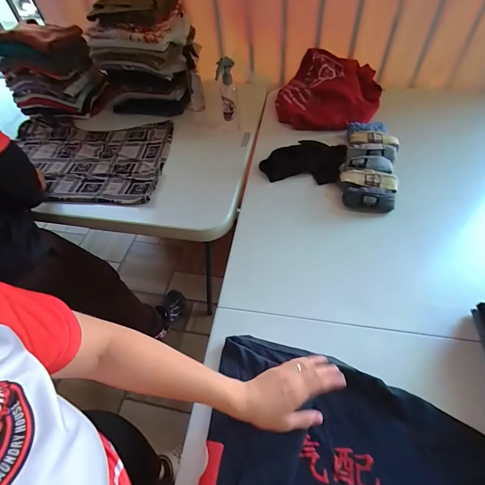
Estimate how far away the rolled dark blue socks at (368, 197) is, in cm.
69.0
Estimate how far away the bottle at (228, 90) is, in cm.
89.0
